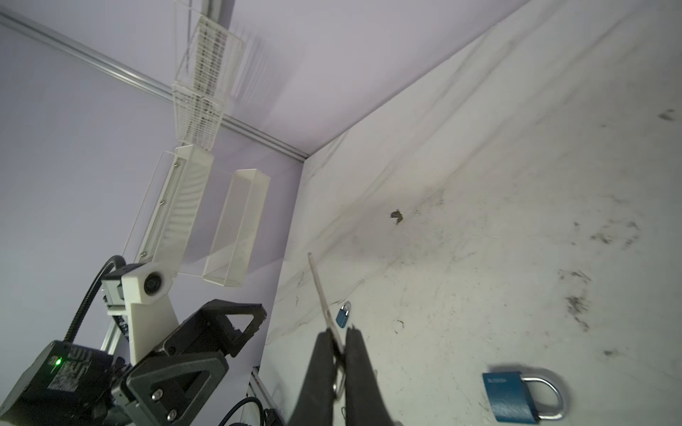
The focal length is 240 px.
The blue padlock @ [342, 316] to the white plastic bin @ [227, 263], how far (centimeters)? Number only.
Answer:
46.3
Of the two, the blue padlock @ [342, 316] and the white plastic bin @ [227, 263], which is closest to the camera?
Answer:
blue padlock
